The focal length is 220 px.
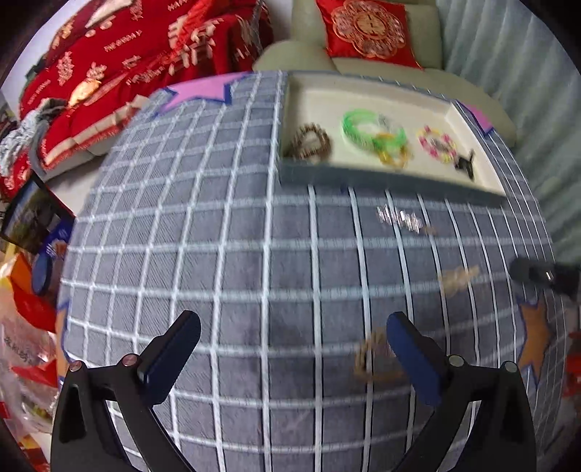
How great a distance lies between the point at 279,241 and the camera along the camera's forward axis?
185 mm

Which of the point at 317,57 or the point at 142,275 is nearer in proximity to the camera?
the point at 142,275

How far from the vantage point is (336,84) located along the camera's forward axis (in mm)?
267

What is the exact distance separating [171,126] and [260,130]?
0.139 meters

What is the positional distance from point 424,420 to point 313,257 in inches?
7.13

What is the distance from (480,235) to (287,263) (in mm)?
216

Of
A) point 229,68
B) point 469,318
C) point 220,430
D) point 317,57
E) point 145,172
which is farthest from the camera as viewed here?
point 229,68

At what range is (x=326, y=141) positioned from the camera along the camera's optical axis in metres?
0.222

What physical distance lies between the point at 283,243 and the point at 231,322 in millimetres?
76

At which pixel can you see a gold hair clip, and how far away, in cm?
(457, 277), 17.1 cm

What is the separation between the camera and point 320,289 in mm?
170

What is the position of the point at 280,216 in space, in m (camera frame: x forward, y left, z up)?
(0.193, 0.011, 0.028)

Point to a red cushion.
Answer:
[370,32]

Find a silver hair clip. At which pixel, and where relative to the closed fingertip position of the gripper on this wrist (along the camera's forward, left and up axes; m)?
[399,217], offset (0.062, -0.100, 0.064)

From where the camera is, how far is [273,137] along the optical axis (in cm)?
23.0

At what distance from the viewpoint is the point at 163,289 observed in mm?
170

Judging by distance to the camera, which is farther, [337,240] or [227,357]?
[337,240]

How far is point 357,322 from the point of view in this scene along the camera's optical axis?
0.528 ft

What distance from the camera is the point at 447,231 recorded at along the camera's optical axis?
0.188m

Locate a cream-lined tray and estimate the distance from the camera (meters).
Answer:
[381,178], 0.183 meters

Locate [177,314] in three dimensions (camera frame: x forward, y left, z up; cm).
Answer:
(16.3, 9.6, -5.5)
